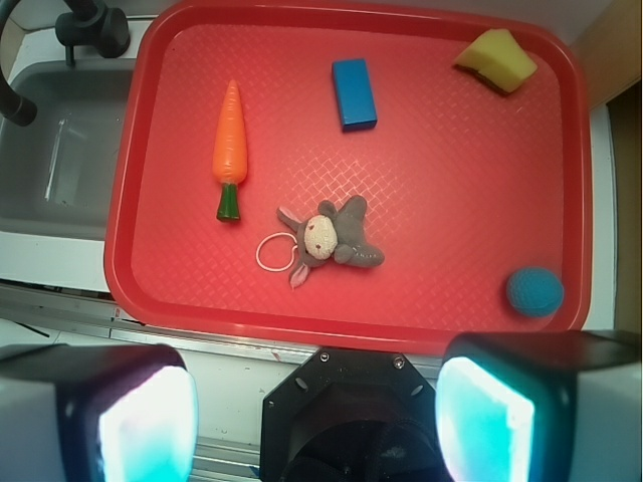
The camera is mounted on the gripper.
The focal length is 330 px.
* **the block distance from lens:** 28.2 cm
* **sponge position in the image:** (494, 59)
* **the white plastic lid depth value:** white plastic lid not visible
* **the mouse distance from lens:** 24.1 cm
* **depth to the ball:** 24.4 cm
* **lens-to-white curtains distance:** not in view
